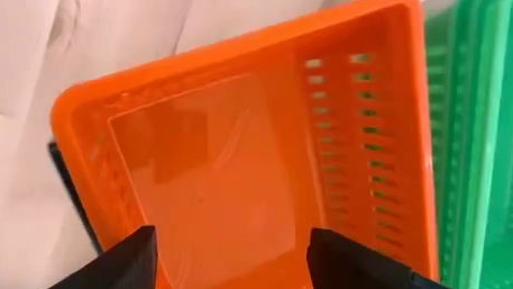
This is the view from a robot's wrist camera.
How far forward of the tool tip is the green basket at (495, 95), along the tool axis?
Looks like 0.029 meters.
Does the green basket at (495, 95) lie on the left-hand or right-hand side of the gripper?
Right, no doubt.
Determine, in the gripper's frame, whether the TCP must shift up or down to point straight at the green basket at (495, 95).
You'd move up.
